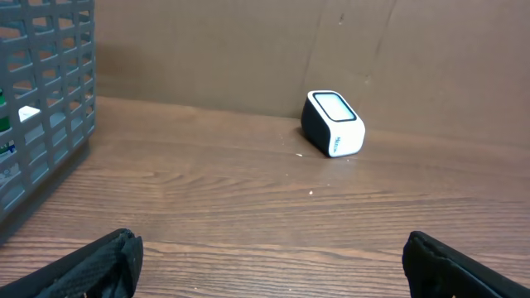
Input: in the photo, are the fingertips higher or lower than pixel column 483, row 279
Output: In the photo, the fingertips appear higher than pixel column 483, row 279.
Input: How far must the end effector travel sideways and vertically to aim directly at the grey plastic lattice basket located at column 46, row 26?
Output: Roughly 0.198m left and 0.067m up.
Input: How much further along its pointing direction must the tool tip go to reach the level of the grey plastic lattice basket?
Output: The grey plastic lattice basket: 0.195m.
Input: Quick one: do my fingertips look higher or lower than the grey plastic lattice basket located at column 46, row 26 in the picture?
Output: In the picture, the fingertips appear lower than the grey plastic lattice basket located at column 46, row 26.
